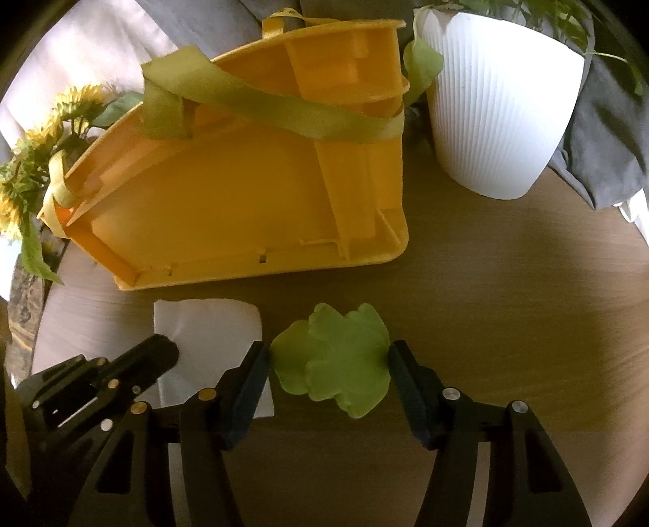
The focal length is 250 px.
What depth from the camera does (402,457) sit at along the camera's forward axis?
0.107m

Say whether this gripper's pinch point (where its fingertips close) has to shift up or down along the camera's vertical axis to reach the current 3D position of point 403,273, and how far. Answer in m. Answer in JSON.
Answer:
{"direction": "up", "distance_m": 0.040}

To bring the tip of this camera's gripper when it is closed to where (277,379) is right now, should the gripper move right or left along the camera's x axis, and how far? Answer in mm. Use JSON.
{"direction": "left", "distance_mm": 32}

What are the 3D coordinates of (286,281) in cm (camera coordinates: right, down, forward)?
(-2.9, 0.2, 17.6)

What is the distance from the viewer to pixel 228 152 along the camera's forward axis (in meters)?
0.097

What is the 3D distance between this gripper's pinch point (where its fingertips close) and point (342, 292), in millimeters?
45

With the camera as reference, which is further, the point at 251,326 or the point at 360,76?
the point at 251,326

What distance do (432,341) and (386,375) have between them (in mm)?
43

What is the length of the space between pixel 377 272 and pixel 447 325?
0.191 ft

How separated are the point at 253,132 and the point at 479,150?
16.2 cm

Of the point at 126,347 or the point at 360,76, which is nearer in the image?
the point at 360,76

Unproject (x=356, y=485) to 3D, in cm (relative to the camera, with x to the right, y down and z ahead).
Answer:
(1.6, 11.5, 10.3)

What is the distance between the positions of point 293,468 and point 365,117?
0.176 meters

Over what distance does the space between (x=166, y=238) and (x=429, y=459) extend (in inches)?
8.84

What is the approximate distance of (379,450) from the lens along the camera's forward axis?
11.2 cm

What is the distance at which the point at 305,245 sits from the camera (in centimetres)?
16.7

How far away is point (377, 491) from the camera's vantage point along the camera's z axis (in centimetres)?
9.9

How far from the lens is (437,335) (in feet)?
0.451

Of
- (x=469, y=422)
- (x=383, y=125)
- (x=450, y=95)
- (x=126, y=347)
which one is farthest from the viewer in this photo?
(x=126, y=347)

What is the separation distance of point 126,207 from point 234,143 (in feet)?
0.322

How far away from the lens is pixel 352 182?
11.5 cm

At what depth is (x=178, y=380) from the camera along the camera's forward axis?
135mm

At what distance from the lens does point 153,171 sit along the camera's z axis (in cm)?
9.9

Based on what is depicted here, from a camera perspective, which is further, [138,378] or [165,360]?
[165,360]

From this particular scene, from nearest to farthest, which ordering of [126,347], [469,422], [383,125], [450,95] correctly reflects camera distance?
[469,422]
[383,125]
[450,95]
[126,347]

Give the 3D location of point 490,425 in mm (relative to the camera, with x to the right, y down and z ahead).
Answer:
(54, 49, 60)

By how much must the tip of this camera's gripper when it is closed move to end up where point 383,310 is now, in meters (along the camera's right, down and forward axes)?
(0.033, -0.017, 0.024)
